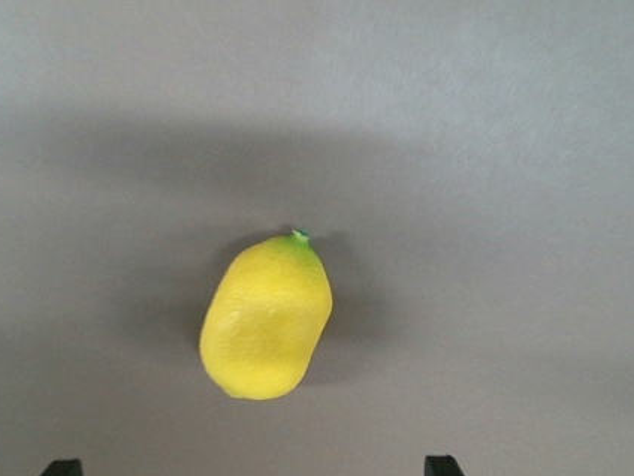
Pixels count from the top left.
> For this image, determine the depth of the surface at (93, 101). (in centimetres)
Roughly 31.1 centimetres from the viewpoint.
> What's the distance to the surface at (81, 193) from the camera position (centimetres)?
Around 32.2 centimetres.
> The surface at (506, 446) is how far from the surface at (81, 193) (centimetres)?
About 28.5 centimetres.
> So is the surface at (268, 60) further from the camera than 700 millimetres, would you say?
no
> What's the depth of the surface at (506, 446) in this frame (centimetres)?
Depth: 33.8 centimetres.
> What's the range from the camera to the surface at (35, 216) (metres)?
It's 0.326 metres away.
